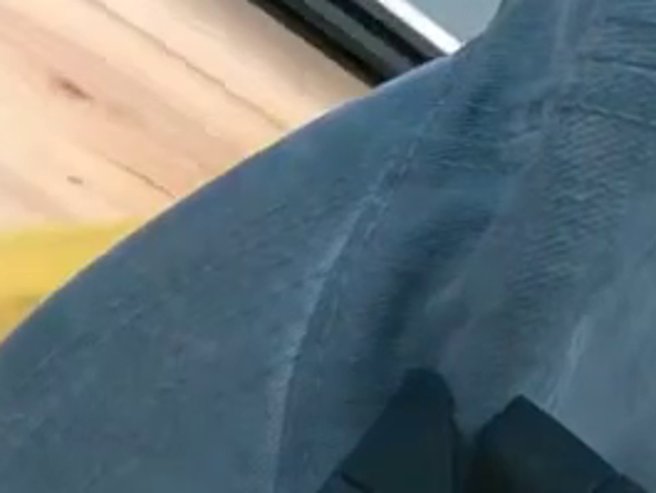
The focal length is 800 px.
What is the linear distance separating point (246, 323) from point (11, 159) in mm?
177

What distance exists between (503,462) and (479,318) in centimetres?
2.6

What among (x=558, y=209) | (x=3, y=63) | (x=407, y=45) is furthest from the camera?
(x=407, y=45)

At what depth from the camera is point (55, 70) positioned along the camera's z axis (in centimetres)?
26.7

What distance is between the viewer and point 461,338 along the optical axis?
0.10 m

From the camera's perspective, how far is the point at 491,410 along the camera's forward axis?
92mm

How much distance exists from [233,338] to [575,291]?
45mm

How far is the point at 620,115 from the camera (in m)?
0.10

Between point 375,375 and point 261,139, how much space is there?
194 millimetres

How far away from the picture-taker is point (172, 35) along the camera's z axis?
284 mm

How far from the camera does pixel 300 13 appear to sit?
299 millimetres

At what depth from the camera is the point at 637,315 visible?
0.10 meters

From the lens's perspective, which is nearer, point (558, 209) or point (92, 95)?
point (558, 209)

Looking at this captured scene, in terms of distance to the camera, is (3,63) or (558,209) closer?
(558,209)

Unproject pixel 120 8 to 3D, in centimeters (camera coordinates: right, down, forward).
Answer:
(-7.0, -8.0, 27.9)

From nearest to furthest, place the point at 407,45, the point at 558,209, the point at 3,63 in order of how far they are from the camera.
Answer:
the point at 558,209 → the point at 3,63 → the point at 407,45

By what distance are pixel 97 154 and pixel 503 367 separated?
0.20 metres

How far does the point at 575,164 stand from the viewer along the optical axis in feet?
0.33

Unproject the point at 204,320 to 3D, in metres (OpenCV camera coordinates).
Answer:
(-0.017, 0.010, 0.110)

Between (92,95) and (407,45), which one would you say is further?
(407,45)

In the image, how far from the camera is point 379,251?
0.11 metres

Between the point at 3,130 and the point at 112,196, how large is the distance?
0.126ft

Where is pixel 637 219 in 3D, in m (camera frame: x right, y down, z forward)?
(0.040, -0.003, 0.100)
